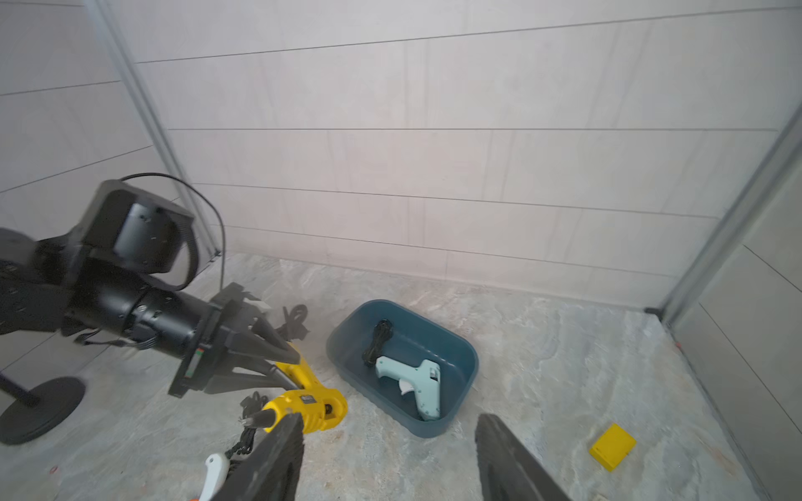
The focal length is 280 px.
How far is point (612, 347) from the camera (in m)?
0.525
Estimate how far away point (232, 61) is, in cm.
58.0
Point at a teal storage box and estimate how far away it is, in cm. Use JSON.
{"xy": [419, 341], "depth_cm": 56.0}
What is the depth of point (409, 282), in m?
0.707
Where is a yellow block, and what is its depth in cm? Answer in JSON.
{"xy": [614, 444], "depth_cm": 39.2}
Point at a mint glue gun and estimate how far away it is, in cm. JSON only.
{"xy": [419, 380], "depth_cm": 47.3}
